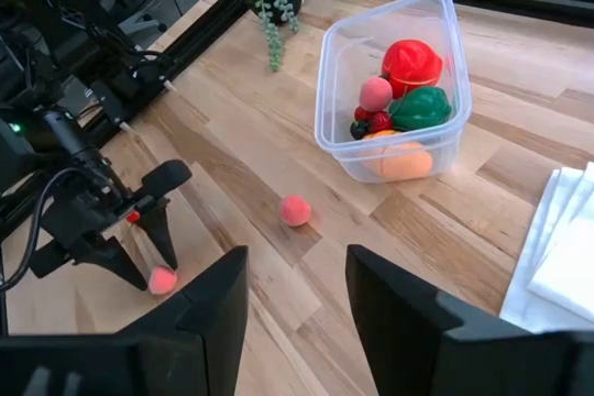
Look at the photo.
The small pink ball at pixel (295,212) is the target; the vertical direction the green pepper needs to travel in the image is down.
direction to move the green pepper to reach the small pink ball, left or right: left
